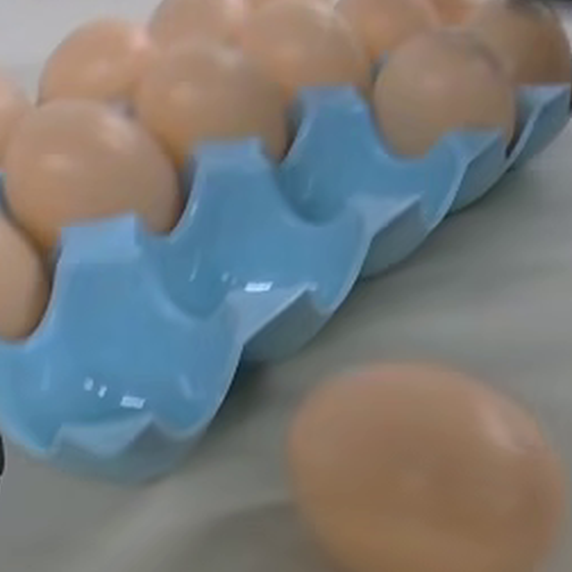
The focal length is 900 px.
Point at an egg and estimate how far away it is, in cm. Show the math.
Pixel: (427, 482)
Opposite edges: (291, 484), (561, 484)
Span in the image = 561 - 291 = 270 px
True span ≈ 4.6 cm
Distance = focal length × true span / span in the image = 900 × 4.6 / 270 = 15.3 cm
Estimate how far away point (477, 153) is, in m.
0.250
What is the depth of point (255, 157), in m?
0.235
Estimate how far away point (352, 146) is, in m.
0.258
